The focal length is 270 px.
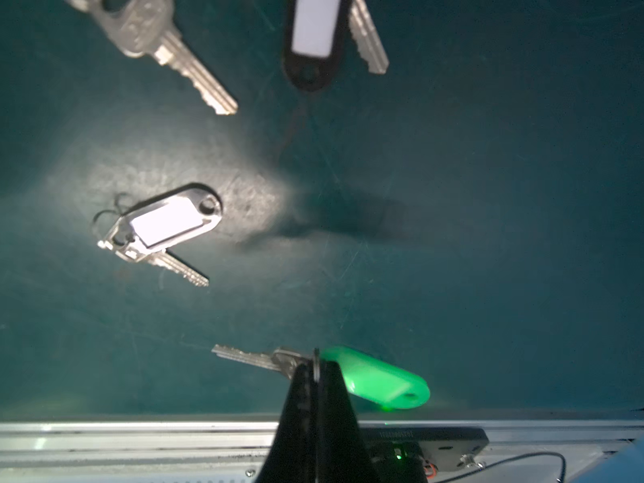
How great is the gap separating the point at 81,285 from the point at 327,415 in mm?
146

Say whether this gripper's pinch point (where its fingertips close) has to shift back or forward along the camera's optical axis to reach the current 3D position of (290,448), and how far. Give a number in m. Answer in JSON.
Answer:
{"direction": "back", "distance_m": 0.034}

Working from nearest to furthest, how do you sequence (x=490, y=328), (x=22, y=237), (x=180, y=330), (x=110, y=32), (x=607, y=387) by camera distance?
(x=110, y=32)
(x=22, y=237)
(x=180, y=330)
(x=490, y=328)
(x=607, y=387)

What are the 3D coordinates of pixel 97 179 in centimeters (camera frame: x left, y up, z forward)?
(9.8, 2.5, 11.1)

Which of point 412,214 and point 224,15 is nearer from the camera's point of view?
point 224,15

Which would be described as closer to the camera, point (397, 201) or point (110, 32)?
point (110, 32)

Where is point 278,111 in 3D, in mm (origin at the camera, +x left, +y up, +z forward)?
(18, 50, 109)

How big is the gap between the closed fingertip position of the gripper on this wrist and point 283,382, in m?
0.120

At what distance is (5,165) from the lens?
0.334ft

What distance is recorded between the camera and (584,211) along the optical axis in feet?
0.531

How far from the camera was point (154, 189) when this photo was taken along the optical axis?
11.7cm

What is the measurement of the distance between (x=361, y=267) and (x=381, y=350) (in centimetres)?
7.5

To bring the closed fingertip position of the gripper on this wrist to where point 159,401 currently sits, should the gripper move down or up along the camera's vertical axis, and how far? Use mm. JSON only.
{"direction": "down", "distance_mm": 61}

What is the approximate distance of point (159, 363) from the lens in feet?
0.568

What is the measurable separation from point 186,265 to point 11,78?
93 mm

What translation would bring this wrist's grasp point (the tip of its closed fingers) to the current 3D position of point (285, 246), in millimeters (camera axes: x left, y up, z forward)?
(18, 47, 47)

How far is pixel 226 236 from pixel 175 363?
0.101 meters

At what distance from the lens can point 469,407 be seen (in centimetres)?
25.9

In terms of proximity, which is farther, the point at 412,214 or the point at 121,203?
the point at 412,214

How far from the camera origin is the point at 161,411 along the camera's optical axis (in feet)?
0.655

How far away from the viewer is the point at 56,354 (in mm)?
156

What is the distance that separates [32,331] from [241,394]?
13.4 centimetres

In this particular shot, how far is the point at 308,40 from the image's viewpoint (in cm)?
9.9

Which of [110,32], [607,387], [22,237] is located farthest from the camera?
[607,387]

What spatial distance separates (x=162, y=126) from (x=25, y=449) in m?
0.273

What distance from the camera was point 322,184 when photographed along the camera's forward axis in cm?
12.8

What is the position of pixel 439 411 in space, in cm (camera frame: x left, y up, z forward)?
(-10.5, -14.2, 25.6)
